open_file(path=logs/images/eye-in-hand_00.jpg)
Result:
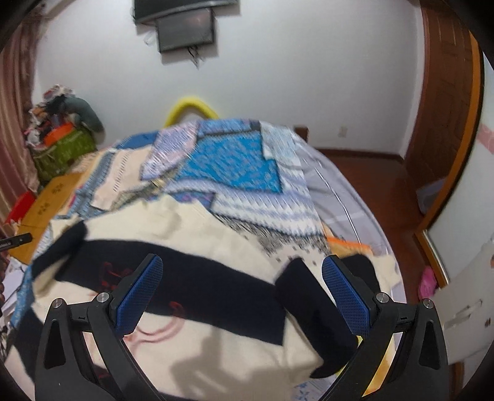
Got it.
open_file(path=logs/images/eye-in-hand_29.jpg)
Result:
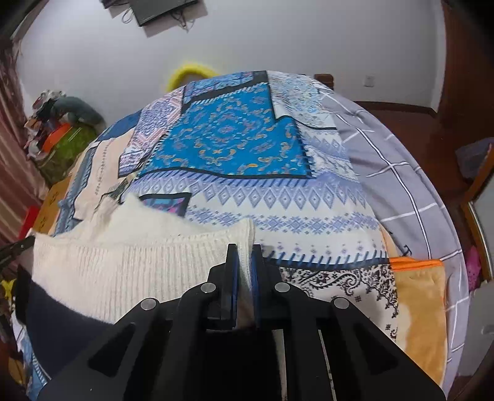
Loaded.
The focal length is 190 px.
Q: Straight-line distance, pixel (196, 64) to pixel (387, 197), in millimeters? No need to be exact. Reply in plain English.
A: They're about 1268mm apart.
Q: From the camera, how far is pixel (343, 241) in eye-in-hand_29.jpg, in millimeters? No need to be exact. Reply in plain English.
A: Estimated at 173mm.
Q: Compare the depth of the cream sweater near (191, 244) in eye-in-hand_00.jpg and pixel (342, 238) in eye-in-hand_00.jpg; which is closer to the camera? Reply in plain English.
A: The cream sweater near (191, 244) in eye-in-hand_00.jpg is closer to the camera.
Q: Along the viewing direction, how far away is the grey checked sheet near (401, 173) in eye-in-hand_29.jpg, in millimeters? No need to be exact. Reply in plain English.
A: About 208mm from the camera.
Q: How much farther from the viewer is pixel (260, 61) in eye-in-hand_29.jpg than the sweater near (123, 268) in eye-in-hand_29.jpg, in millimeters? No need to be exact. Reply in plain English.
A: I'd say 824mm.
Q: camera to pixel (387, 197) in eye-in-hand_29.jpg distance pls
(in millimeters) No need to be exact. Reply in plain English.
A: Approximately 211mm.
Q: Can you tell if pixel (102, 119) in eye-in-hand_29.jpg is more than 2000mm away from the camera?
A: no
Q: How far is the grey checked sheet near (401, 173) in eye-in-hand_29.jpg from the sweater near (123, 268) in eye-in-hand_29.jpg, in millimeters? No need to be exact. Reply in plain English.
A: They're about 362mm apart.
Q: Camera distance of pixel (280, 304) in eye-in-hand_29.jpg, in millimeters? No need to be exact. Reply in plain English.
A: The depth is 69mm.
